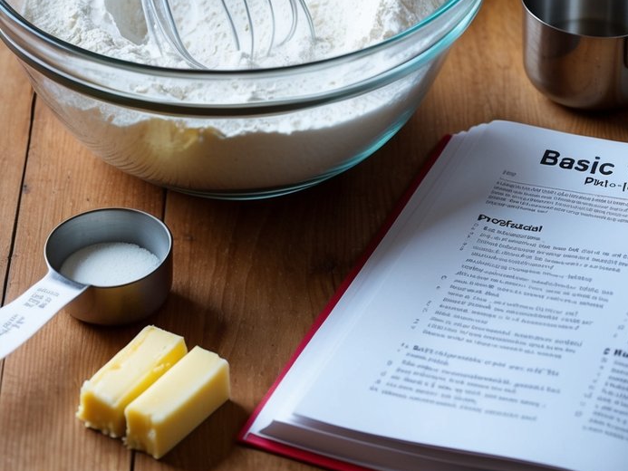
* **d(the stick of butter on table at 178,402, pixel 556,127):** 259 mm
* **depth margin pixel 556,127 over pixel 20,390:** 137 mm
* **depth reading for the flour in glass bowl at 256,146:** 793 mm
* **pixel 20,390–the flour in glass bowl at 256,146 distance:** 145 mm
